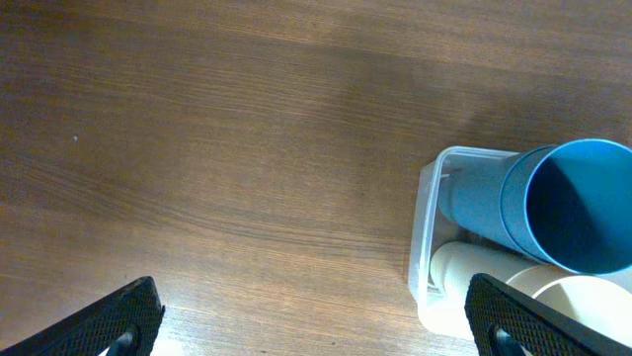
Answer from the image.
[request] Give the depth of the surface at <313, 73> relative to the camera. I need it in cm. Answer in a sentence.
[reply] From the lens, the surface at <313, 73> is about 42.9 cm away.
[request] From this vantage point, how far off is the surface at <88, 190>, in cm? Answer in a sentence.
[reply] In camera coordinates, the surface at <88, 190> has a depth of 43.2 cm.
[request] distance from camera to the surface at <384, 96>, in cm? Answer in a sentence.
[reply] The camera sees the surface at <384, 96> at a depth of 42.4 cm.
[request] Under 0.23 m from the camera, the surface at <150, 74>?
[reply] no
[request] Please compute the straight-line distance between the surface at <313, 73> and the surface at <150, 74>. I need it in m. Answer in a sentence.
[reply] In the real scene, the surface at <313, 73> and the surface at <150, 74> are separated by 0.225 m, point to point.
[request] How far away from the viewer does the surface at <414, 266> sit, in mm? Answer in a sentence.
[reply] The surface at <414, 266> sits 396 mm from the camera.
